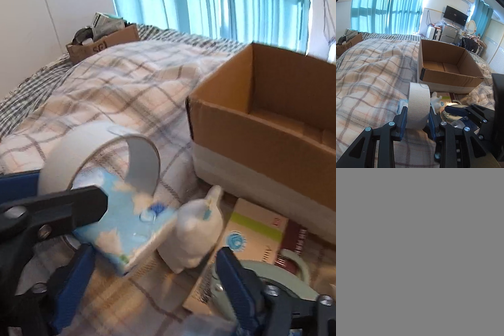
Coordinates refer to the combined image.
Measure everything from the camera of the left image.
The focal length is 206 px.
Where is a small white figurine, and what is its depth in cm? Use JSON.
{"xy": [193, 237], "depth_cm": 13.1}
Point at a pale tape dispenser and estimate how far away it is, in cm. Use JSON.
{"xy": [289, 280], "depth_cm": 11.4}
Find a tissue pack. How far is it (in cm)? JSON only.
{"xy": [123, 234], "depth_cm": 10.5}
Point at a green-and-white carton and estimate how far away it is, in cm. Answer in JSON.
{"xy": [249, 240], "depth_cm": 14.8}
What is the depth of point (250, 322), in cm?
6.2
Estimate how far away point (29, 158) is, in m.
0.161
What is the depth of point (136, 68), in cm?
33.4
